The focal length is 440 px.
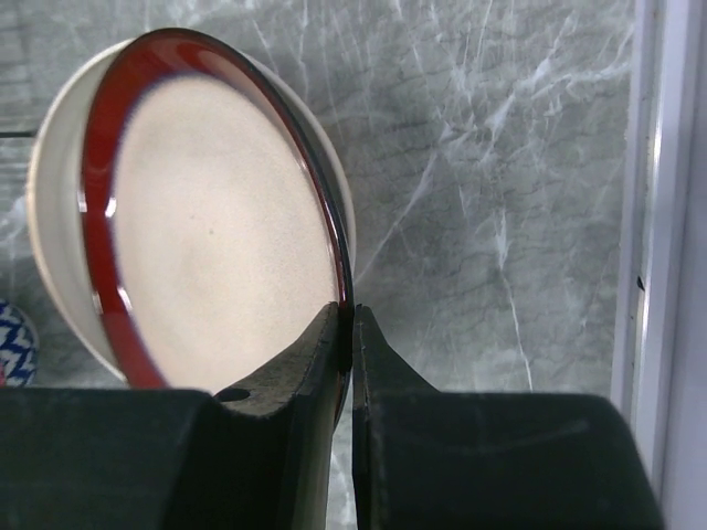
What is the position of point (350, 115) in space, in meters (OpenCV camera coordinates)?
(-0.006, -0.079, 0.233)

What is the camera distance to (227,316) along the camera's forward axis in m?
0.210

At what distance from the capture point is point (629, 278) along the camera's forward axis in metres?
0.228

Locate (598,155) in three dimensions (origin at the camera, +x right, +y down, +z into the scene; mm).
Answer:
(117, -53, 213)

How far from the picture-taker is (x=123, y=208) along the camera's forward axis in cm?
22.7

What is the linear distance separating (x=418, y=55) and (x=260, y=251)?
0.128m

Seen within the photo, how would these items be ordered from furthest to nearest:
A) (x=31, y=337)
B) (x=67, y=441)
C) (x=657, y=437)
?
1. (x=31, y=337)
2. (x=657, y=437)
3. (x=67, y=441)

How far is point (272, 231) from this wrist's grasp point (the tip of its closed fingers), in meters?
0.057

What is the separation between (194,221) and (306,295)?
0.071 meters

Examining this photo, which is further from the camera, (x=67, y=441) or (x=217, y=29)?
(x=217, y=29)

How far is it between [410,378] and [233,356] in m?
0.148

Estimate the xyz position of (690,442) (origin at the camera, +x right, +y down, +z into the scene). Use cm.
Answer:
(19.3, 10.5, 25.1)

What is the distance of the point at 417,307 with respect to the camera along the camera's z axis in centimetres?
24.8

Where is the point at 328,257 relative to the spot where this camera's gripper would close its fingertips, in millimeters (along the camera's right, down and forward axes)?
(-7, -20, 15)

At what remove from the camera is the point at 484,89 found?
0.713 ft

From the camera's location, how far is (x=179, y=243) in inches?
8.43

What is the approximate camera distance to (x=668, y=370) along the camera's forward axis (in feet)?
0.803

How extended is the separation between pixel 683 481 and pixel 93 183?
37.6cm

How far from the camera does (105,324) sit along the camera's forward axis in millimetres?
239

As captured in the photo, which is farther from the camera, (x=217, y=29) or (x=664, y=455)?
(x=664, y=455)

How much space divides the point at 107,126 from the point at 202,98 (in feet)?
0.209

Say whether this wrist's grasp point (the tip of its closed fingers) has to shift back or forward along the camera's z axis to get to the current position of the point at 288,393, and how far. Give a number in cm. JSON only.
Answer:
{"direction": "back", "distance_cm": 7.4}

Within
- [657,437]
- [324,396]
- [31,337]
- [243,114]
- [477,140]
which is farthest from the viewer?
[31,337]

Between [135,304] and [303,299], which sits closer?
[303,299]

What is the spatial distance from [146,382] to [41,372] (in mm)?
144

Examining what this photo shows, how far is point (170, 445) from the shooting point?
0.103ft

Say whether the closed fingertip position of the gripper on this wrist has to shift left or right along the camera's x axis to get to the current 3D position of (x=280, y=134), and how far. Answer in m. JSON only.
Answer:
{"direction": "left", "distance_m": 0.026}
